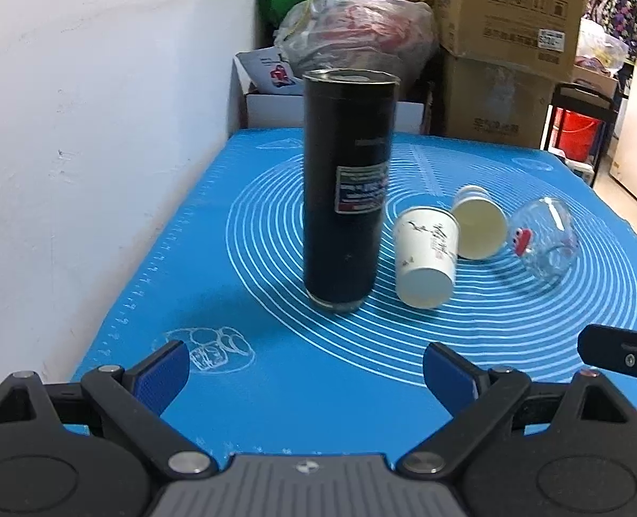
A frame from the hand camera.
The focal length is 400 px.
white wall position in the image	(40, 116)
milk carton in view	no
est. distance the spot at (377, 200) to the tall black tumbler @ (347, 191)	0.027 m
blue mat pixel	(254, 384)
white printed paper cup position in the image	(428, 258)
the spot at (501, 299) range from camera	0.365 m
